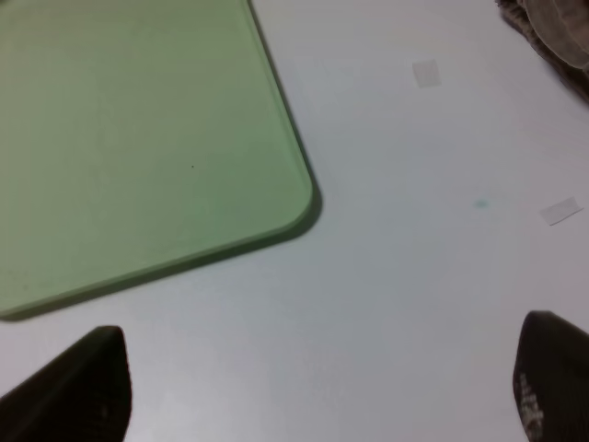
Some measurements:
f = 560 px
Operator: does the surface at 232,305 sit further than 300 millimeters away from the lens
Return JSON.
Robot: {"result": true}
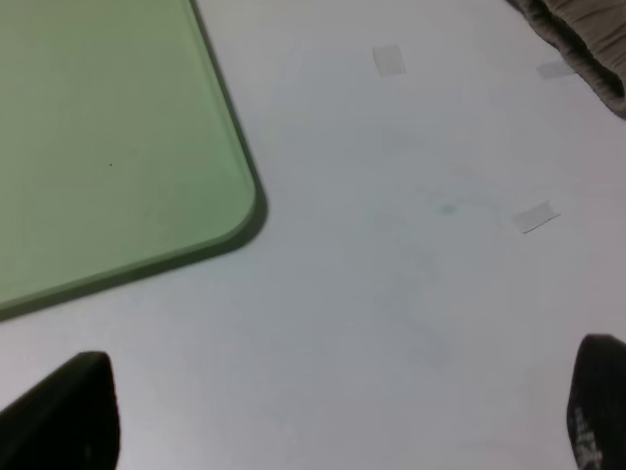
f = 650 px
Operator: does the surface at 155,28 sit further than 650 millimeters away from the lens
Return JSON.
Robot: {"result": false}
